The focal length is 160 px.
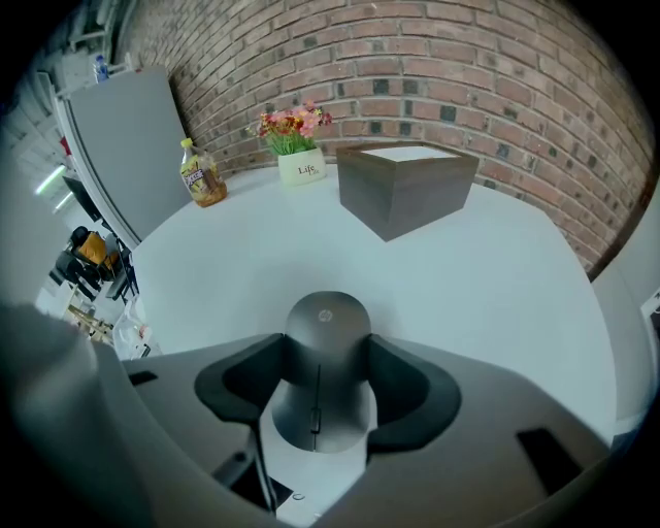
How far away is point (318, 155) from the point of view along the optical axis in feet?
1.144

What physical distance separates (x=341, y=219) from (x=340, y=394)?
8.90 inches

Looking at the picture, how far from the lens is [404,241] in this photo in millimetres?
196

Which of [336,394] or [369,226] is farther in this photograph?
[369,226]

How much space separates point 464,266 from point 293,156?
40.1cm

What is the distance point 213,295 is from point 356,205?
23.7 cm

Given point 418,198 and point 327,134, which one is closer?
point 418,198

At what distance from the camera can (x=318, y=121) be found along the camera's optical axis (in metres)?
0.243

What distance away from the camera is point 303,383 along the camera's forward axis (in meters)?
0.080

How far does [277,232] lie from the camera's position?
0.799 feet

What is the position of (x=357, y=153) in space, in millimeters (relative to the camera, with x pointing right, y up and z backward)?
(37, 135, -169)

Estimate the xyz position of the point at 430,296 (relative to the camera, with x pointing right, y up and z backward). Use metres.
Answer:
(0.106, -0.036, -0.141)

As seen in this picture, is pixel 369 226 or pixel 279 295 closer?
pixel 279 295

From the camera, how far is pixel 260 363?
0.217ft

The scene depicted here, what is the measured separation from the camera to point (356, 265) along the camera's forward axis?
17.9 cm

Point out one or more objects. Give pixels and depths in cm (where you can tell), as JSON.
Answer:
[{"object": "grey computer mouse", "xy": [327, 316], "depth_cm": 9.8}, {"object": "brown tissue box", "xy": [406, 190], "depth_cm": 15.1}, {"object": "brick wall", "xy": [464, 61]}]

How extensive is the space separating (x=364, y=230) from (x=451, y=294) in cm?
13.9

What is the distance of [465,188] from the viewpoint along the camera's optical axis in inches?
7.66
